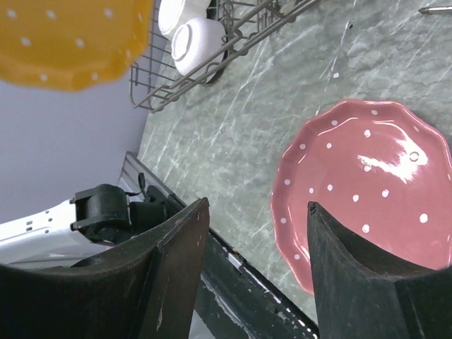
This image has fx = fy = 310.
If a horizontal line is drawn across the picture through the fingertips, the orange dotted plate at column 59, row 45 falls above it.
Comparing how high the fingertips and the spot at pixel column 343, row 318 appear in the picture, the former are higher.
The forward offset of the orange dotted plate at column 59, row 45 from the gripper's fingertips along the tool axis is 186 mm.
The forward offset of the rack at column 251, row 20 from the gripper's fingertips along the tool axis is 388 mm.
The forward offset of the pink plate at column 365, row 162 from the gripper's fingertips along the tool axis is 110 mm.
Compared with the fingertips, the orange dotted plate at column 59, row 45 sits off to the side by 189 mm left.
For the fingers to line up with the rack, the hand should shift 22 mm left.
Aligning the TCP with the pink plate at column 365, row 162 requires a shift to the right.
